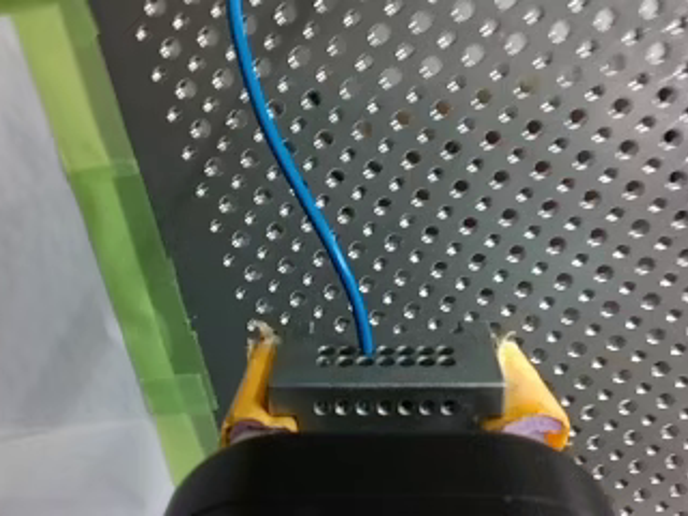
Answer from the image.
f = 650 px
| depth at the connector seen at x=385, y=381 (cm) | 12.0 |
| depth at the spot at x=562, y=213 (cm) | 31.9 |
| depth at the spot at x=54, y=44 (cm) | 33.1 |
